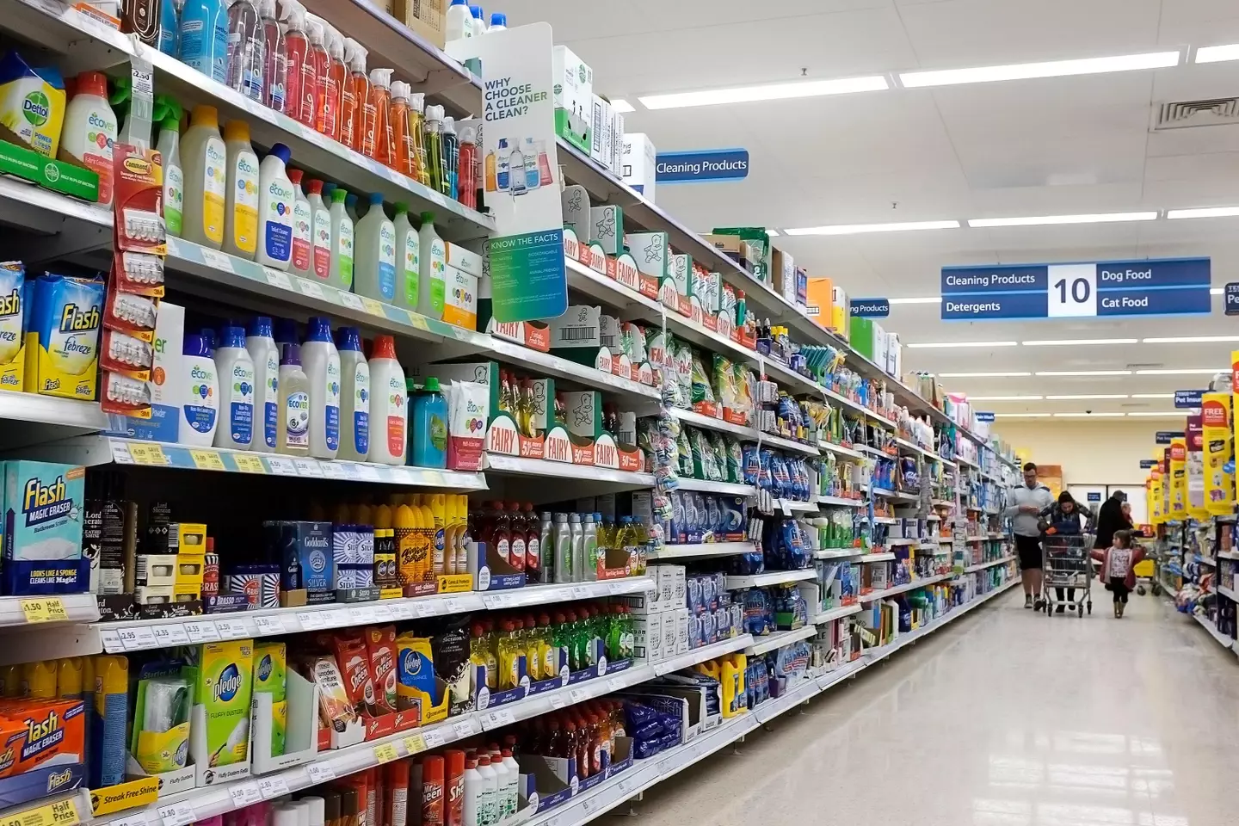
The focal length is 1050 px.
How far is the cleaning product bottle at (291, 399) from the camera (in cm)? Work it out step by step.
Opposite edges: (295, 343), (293, 455)
Physical span ≈ 25.1 cm
Apparent span = √((295 − 293)² + (455 − 343)²) = 112 px
Distance = focal length × physical span ÷ apparent span = 1050 × 25.1 ÷ 112 = 235.3 cm
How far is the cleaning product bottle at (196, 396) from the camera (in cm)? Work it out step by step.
Opposite edges: (202, 333), (198, 446)
Physical span ≈ 23.0 cm
Apparent span = √((202 − 198)² + (446 − 333)²) = 113 px
Distance = focal length × physical span ÷ apparent span = 1050 × 23.0 ÷ 113 = 213.7 cm
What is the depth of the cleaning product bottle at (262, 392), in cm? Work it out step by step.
Opposite edges: (261, 316), (267, 452)
Physical span ≈ 30.0 cm
Apparent span = √((267 − 261)² + (452 − 316)²) = 136 px
Distance = focal length × physical span ÷ apparent span = 1050 × 30.0 ÷ 136 = 231.6 cm
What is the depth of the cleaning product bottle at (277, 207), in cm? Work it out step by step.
Opposite edges: (278, 142), (273, 267)
Physical span ≈ 28.0 cm
Apparent span = √((278 − 273)² + (267 − 142)²) = 125 px
Distance = focal length × physical span ÷ apparent span = 1050 × 28.0 ÷ 125 = 235.2 cm
